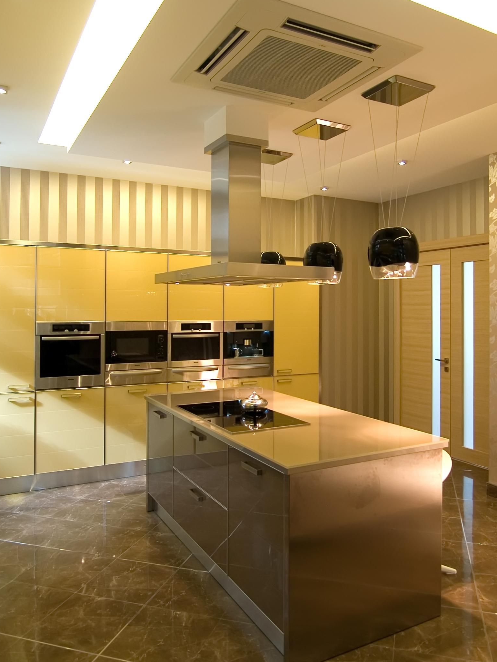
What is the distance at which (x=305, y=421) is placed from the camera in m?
3.01

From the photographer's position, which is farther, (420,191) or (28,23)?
(420,191)

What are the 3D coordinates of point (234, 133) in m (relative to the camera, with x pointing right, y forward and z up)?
(-0.08, 2.96, 1.13)

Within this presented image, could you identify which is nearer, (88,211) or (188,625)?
(188,625)

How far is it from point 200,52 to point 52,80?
3.84 ft

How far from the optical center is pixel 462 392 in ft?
16.9

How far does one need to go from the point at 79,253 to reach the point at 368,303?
338 centimetres

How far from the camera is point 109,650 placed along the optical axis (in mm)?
2398

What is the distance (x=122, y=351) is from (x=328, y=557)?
3048 millimetres

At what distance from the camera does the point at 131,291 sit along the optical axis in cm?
480

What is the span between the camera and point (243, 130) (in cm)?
299

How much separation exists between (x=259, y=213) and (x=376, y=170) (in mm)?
2170

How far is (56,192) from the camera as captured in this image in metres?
4.92

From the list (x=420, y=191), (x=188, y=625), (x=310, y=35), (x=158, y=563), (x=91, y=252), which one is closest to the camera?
(x=310, y=35)

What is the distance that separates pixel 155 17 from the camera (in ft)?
6.56

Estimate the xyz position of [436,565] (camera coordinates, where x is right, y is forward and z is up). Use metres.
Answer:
(0.90, 2.54, -1.12)

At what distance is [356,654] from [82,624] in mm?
1290

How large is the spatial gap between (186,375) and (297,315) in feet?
4.28

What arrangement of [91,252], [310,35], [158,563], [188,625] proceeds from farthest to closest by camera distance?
1. [91,252]
2. [158,563]
3. [188,625]
4. [310,35]

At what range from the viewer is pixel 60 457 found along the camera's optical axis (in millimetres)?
4573

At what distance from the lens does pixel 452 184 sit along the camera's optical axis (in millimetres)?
5263

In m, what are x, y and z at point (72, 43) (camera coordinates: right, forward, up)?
(-0.86, 2.55, 1.41)

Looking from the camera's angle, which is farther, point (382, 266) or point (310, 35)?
point (382, 266)
